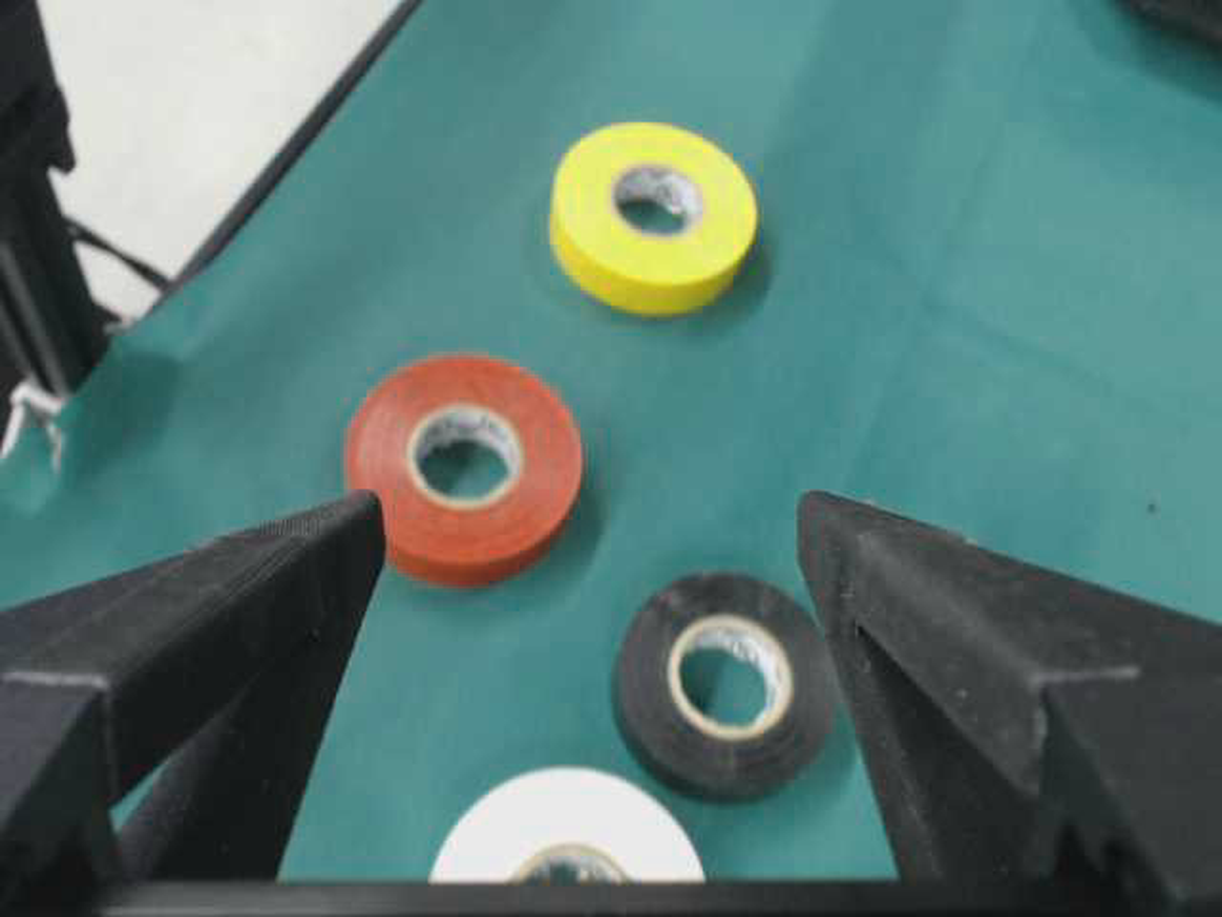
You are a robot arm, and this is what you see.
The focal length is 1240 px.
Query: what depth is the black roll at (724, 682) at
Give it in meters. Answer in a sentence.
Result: The black roll at (724, 682) appears at a camera distance of 0.376 meters.
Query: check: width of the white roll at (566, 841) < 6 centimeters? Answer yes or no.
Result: yes
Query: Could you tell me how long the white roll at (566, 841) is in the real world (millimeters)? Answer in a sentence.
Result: The estimated length of the white roll at (566, 841) is 60 millimeters.
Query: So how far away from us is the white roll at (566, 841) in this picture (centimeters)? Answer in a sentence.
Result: In this image, the depth of the white roll at (566, 841) is roughly 33.1 centimeters.
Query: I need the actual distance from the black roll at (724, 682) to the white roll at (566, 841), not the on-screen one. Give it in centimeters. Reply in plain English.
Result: Straight-line distance, the black roll at (724, 682) to the white roll at (566, 841): 7.4 centimeters.
